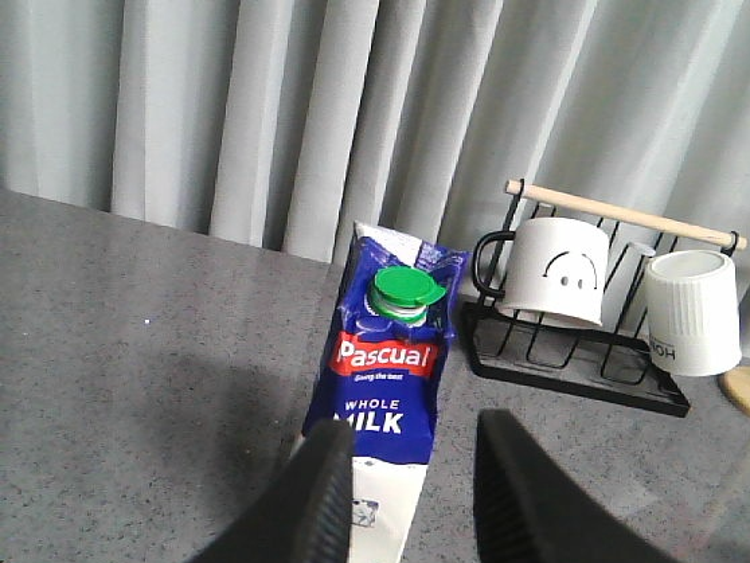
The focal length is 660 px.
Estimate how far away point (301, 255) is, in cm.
77.0
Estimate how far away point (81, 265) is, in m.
0.618
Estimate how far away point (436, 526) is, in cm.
45.3
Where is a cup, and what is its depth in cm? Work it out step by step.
Position in the image: (557, 262)
Opposite edges: (534, 310), (544, 218)
Apparent size = √((544 - 534)² + (310 - 218)²) = 93 px
True size ≈ 8.4 cm
Distance from the camera = focal length × true size / apparent size = 660 × 8.4 / 93 = 59.6 cm
